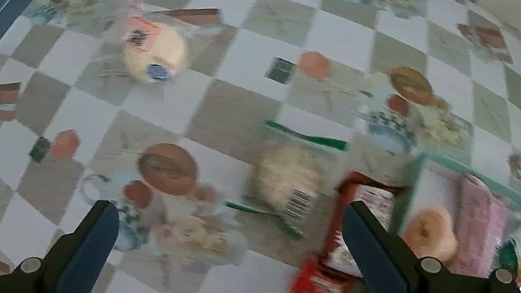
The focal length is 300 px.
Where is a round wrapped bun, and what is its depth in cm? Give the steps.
Location: (155, 55)
Edge pixels: (122, 48), (187, 48)
Apparent span = 187 - 122 = 65 px
Actual span ≈ 5.5 cm
Depth = focal length × actual span / apparent span = 300 × 5.5 / 65 = 25.4 cm
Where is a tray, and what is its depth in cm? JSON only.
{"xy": [417, 172], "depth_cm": 19.1}
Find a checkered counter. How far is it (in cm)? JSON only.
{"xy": [239, 23], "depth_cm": 28.7}
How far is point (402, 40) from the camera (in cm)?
27.2
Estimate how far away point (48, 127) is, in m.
0.254
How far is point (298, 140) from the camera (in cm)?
23.2
